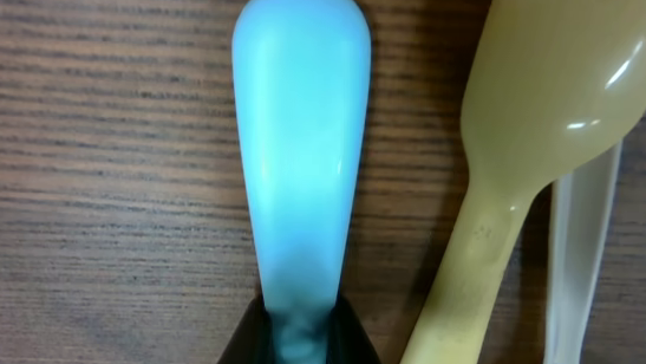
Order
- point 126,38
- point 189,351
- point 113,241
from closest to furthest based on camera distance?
point 126,38
point 113,241
point 189,351

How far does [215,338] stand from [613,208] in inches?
3.95

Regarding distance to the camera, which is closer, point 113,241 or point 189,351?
point 113,241

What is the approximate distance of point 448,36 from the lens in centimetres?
6.5

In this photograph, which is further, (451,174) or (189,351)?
(189,351)

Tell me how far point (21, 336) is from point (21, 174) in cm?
5.6

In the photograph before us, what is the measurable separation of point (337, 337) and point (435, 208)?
0.033 m

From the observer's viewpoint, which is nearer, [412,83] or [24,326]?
[412,83]

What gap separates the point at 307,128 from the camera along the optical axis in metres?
0.062

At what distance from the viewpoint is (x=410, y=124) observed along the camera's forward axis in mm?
73

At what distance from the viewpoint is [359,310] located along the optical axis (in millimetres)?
98

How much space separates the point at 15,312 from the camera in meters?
0.098

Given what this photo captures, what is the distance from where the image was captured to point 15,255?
0.290ft

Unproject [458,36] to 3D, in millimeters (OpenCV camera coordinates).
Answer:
(23, -25, 65)

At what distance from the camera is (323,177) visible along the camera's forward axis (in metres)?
0.067

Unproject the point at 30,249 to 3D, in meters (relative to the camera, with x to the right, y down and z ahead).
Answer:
(-0.070, 0.016, 0.087)

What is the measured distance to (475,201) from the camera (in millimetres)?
74

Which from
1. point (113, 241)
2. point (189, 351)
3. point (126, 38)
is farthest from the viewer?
point (189, 351)

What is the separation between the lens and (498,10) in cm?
5.7

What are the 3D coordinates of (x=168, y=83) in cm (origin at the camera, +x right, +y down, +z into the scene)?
(-2.8, -1.8, 6.8)

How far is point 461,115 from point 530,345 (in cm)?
7.2

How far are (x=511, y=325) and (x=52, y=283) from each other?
11.8cm
